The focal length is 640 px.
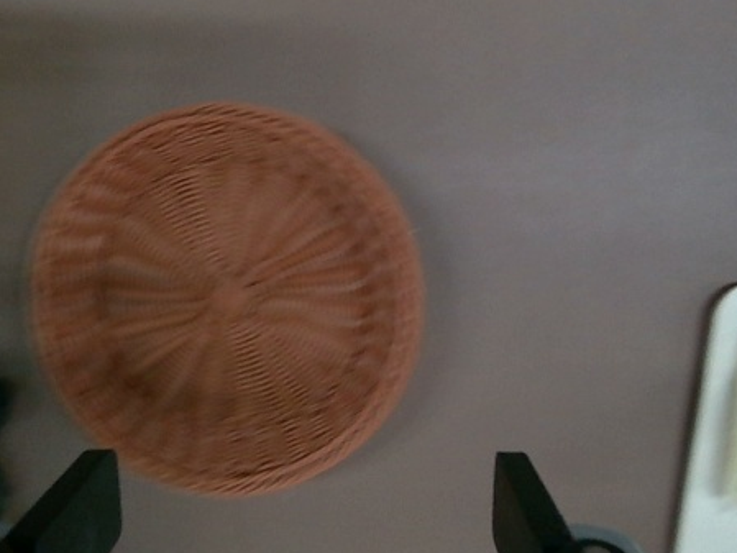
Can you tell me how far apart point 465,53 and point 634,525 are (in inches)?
16.51

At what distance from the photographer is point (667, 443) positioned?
540mm

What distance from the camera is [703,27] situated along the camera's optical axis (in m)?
0.501

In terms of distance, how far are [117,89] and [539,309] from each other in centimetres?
38.6

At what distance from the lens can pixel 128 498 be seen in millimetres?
544

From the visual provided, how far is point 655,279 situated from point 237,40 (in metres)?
0.391

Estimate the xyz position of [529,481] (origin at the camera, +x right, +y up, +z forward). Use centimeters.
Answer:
(3.3, -4.2, 13.1)

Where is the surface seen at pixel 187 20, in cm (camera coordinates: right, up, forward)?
(-14.4, 20.5, 49.9)

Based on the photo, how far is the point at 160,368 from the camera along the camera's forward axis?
0.518 metres

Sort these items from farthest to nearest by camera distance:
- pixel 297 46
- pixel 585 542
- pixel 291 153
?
pixel 297 46
pixel 291 153
pixel 585 542

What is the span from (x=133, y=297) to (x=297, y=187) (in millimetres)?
161

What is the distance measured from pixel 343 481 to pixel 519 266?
0.232m

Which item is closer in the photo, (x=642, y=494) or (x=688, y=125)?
(x=688, y=125)

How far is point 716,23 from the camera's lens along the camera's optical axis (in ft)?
1.643

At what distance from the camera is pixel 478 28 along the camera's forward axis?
0.500 m

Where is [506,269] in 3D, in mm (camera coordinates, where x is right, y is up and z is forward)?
(112, 6, 522)

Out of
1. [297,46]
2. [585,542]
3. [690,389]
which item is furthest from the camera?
[690,389]

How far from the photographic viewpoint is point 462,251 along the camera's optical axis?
52.0 centimetres

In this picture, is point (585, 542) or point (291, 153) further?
point (291, 153)

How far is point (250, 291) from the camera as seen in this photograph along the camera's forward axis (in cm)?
51.3

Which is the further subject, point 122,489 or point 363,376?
point 122,489

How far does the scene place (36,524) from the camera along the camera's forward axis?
11.5cm

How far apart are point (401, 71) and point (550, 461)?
1.135 feet
